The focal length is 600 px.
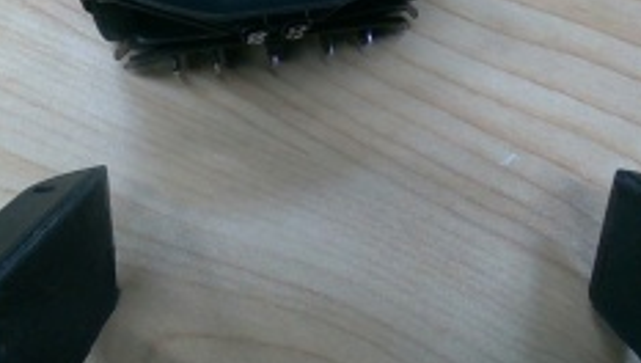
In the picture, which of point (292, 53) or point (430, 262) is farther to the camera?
point (292, 53)

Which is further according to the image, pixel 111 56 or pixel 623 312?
pixel 111 56

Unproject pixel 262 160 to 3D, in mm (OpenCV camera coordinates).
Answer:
(-11, -4, 112)

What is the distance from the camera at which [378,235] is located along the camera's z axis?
4.19 inches

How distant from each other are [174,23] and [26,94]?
0.04 metres

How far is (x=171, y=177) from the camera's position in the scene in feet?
0.36

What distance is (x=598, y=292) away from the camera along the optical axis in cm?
10.1

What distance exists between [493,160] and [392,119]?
0.068ft

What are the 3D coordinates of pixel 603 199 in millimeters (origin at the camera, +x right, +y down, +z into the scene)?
(52, 3, 111)

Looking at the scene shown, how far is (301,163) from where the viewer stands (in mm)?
112

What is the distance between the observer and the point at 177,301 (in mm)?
99

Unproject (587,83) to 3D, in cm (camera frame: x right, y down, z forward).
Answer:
(5.4, -2.0, 12.3)

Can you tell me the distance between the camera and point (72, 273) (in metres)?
0.07

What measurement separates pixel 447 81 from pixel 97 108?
0.07 meters

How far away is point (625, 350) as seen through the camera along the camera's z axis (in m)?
0.10

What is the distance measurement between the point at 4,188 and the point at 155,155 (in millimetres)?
28

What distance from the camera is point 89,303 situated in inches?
3.13

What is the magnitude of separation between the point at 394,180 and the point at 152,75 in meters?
0.05

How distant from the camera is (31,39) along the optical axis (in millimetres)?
124

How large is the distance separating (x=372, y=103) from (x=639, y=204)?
0.05m
